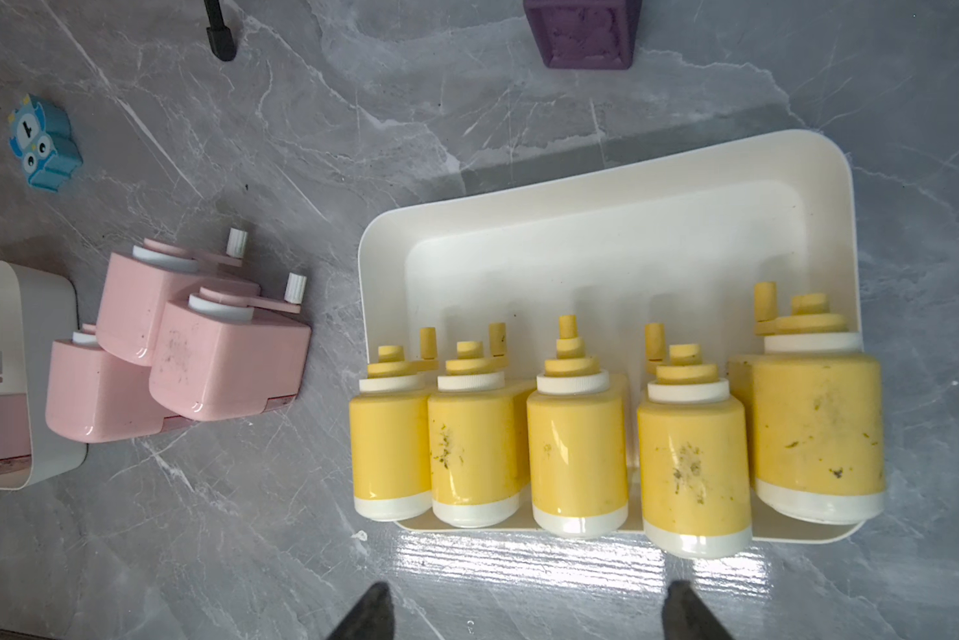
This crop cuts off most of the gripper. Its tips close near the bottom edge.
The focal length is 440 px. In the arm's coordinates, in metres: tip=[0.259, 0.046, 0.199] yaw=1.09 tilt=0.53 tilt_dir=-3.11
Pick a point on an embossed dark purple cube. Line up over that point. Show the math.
Embossed dark purple cube: pixel (583, 21)
Going straight down, the gripper lands at: (596, 476)
Offset right in the picture ≈ -0.014 m
Offset up in the picture ≈ 0.218 m
Picture right, in the arm's axes = (cos(yaw), sin(yaw)) = (cos(1.09), sin(1.09)) = (0.462, 0.887)
Picture up, in the arm's axes = (-sin(yaw), cos(yaw)) = (-0.887, 0.462)
Move = offset right · picture right + offset up · picture up = -0.014 · (0.462, 0.887) + 0.218 · (-0.887, 0.462) = (-0.200, 0.088) m
New position = tip + move = (0.259, 0.046) + (-0.200, 0.088) = (0.059, 0.134) m
Distance to move = √((-0.200)² + 0.088²) = 0.219 m
Lined up before the move (within 0.02 m)? 0.219 ≥ 0.02, so no
